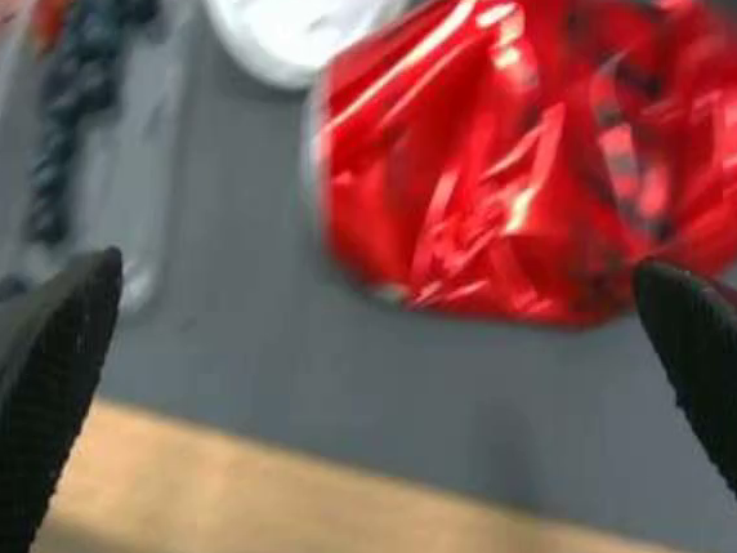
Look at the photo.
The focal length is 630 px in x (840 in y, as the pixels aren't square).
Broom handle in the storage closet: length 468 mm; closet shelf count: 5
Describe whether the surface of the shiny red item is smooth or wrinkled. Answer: Wrinkled
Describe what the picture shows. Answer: A blurry view between two black gripper fingers shows a shiny, crinkled red item on a dark grey surface, with a round white object and a clear container holding dark round items near the top, and a light wood-coloured area at the bottom.
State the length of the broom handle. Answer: 468 mm
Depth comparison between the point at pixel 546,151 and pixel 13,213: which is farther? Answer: Pixel 13,213
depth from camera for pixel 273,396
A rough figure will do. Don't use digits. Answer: Twenty-two centimetres
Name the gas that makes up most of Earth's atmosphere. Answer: Nitrogen
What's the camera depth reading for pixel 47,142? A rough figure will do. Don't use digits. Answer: Twenty-nine centimetres
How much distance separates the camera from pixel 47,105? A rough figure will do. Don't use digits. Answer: Thirty-one centimetres
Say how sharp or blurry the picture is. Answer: Quite blurry
